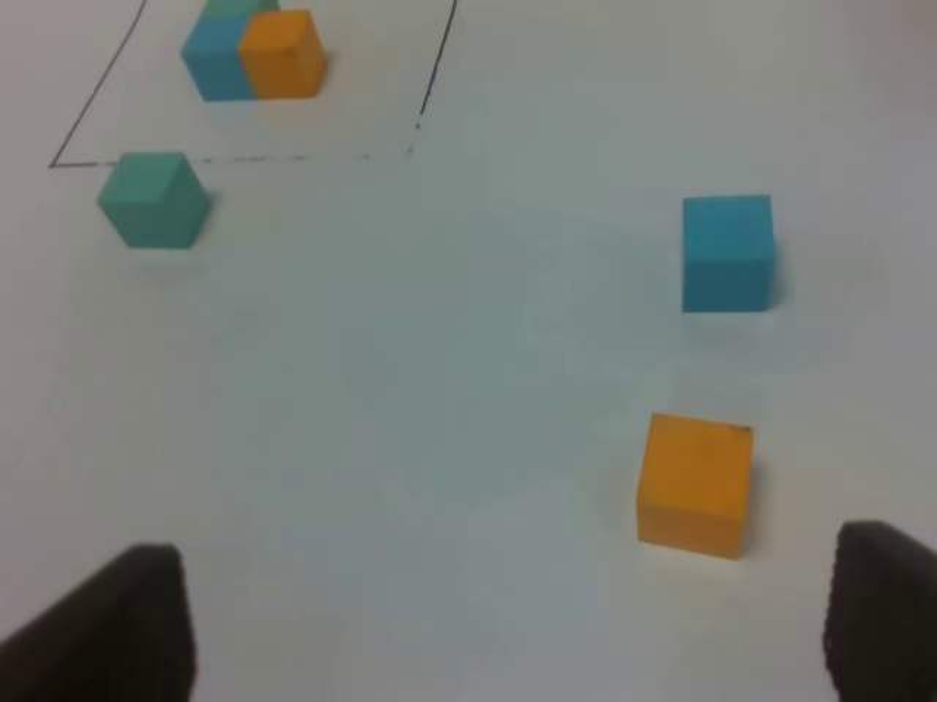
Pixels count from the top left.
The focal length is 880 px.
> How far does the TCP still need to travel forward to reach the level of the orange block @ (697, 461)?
approx. 20.8 centimeters
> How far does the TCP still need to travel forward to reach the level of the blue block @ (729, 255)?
approx. 29.4 centimeters
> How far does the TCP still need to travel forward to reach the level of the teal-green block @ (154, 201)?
approx. 40.1 centimeters
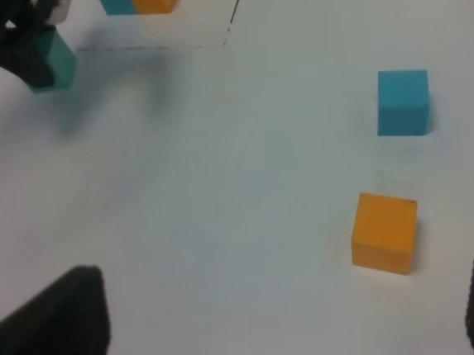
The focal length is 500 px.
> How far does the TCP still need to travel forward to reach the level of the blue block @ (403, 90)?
approx. 30.7 centimeters
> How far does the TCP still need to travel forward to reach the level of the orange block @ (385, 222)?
approx. 20.7 centimeters
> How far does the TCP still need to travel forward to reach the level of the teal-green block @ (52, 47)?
approx. 32.7 centimeters
